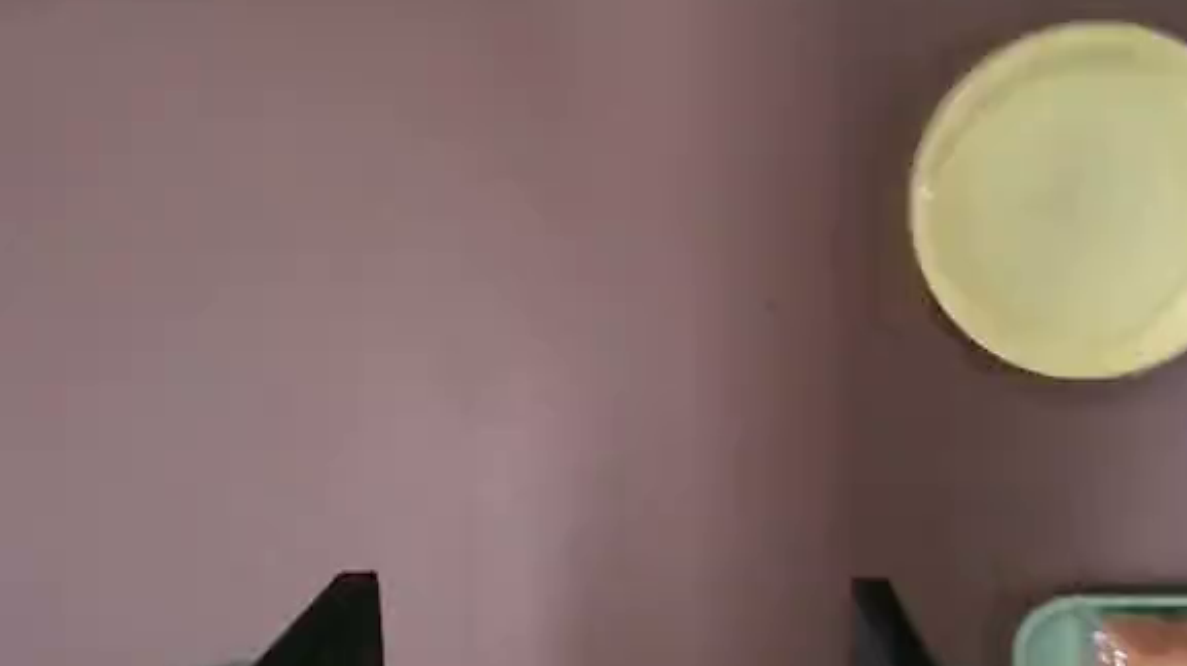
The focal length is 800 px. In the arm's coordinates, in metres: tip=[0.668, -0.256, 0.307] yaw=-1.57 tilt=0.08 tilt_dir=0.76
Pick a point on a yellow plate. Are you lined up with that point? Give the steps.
Yellow plate: pixel (1095, 183)
Going straight down, the gripper lands at: (684, 378)
Offset right in the picture ~ 0.225 m
Offset up in the picture ~ 0.108 m
Picture right, in the arm's axes = (cos(yaw), sin(yaw)) = (cos(-1.57), sin(-1.57)) = (0.001, -1.000)
Picture up, in the arm's axes = (-sin(yaw), cos(yaw)) = (1.000, 0.001)
Move = offset right * picture right + offset up * picture up = 0.225 * (0.001, -1.000) + 0.108 * (1.000, 0.001) = (0.108, -0.225) m
Target = tip + move = (0.668, -0.256) + (0.108, -0.225) = (0.776, -0.481) m
Distance to move = sqrt(0.108**2 + (-0.225)**2) = 0.250 m
Lined up (within 0.02 m)? 0.250 >= 0.02, so no
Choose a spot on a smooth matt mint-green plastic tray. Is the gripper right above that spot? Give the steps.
Smooth matt mint-green plastic tray: pixel (1054, 642)
Going straight down, the gripper lands at: (684, 378)
Offset right in the picture ~ 0.213 m
Offset up in the picture ~ -0.154 m
Picture right, in the arm's axes = (cos(yaw), sin(yaw)) = (cos(-1.57), sin(-1.57)) = (0.001, -1.000)
Picture up, in the arm's axes = (-sin(yaw), cos(yaw)) = (1.000, 0.001)
Move = offset right * picture right + offset up * picture up = 0.213 * (0.001, -1.000) + (-0.154) * (1.000, 0.001) = (-0.154, -0.213) m
Target = tip + move = (0.668, -0.256) + (-0.154, -0.213) = (0.514, -0.469) m
Distance to move = sqrt((-0.154)**2 + (-0.213)**2) = 0.263 m
Lined up (within 0.02 m)? 0.263 >= 0.02, so no
